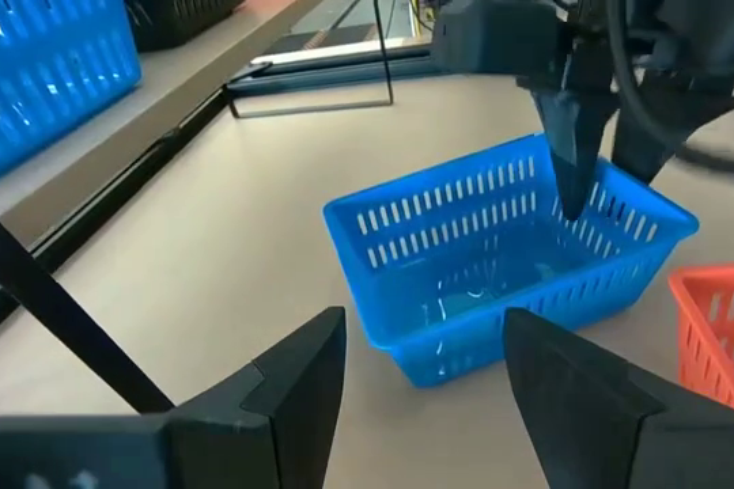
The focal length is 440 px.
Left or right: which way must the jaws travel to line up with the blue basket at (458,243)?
Right.
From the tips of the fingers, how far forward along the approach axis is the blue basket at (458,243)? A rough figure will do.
17 cm.
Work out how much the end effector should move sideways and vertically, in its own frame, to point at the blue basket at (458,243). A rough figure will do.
4 cm to the right; 4 cm down.
